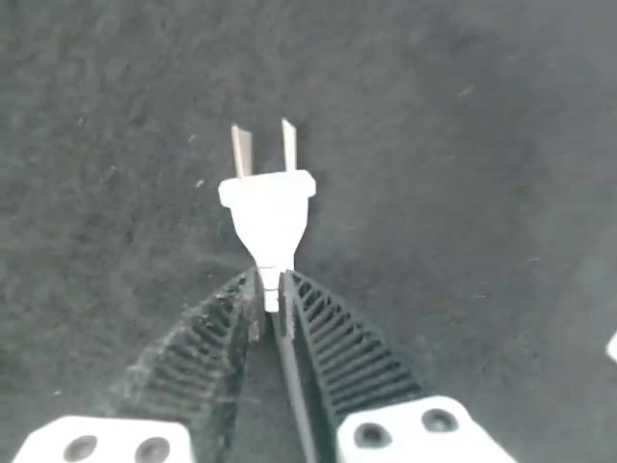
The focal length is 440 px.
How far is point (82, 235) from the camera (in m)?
0.115
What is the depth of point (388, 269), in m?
0.142
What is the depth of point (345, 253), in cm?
13.7
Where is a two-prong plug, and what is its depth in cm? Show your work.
Position in the image: (267, 205)
Endpoints: (234, 226), (313, 196)
Size in the image = √((313 − 234)² + (226 − 196)²) = 85 px
Actual size ≈ 2.5 cm
Depth = focal length × actual size / size in the image = 440 × 2.5 / 85 = 12.9 cm
